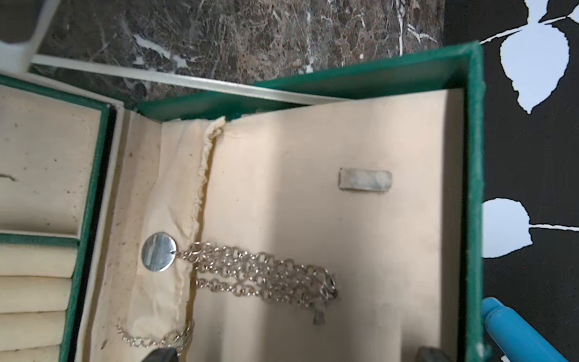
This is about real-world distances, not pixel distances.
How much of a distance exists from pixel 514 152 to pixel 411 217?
14.67 inches

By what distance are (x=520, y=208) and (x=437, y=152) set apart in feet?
1.176

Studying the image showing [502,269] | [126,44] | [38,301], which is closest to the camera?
[38,301]

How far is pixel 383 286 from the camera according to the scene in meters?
0.107

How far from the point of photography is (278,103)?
13.6cm

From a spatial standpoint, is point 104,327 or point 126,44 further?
point 126,44

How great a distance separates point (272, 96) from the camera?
13.2 centimetres

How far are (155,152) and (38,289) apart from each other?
81 mm

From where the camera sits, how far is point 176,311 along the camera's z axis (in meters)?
0.150

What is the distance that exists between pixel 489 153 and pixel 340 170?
37.9cm

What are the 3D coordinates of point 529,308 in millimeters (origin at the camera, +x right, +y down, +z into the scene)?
(270, 134, 360)

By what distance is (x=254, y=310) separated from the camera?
0.437ft

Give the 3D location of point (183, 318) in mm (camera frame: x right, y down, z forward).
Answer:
(-49, 59, 149)

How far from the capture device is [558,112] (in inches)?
14.15

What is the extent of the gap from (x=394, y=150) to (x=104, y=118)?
145mm

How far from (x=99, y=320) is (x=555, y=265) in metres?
0.426

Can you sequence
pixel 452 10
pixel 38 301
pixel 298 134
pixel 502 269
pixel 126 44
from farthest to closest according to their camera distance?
1. pixel 452 10
2. pixel 502 269
3. pixel 126 44
4. pixel 38 301
5. pixel 298 134

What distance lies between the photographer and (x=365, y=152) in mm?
115

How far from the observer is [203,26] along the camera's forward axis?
25.5 cm

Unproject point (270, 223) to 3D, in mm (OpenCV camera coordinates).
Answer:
(-8, 16, 134)

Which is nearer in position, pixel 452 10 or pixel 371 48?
pixel 371 48

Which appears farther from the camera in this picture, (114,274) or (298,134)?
(114,274)

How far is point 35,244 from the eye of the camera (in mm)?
152
